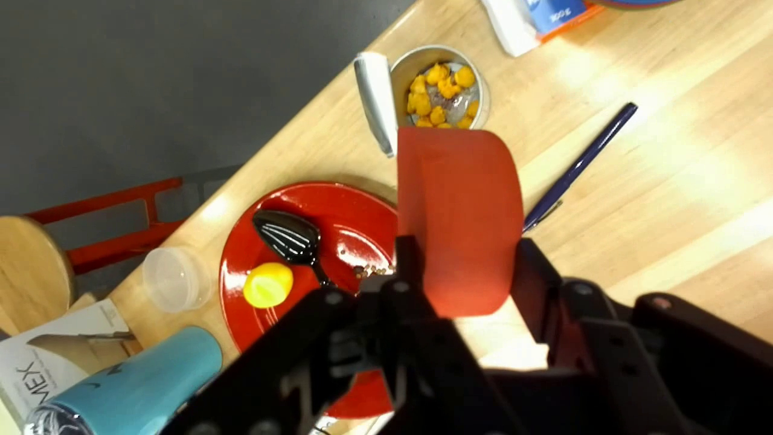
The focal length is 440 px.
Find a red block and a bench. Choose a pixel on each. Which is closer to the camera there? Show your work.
Red block: at (474, 211), depth ≈ 15.3 cm
Bench: at (676, 199), depth ≈ 37.8 cm
Compare the depths: 15.3 < 37.8
Closer: red block
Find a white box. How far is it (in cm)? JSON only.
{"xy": [25, 365], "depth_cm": 48.9}
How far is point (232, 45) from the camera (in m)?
1.713
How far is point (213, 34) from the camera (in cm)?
173.1
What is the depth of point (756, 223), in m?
0.363
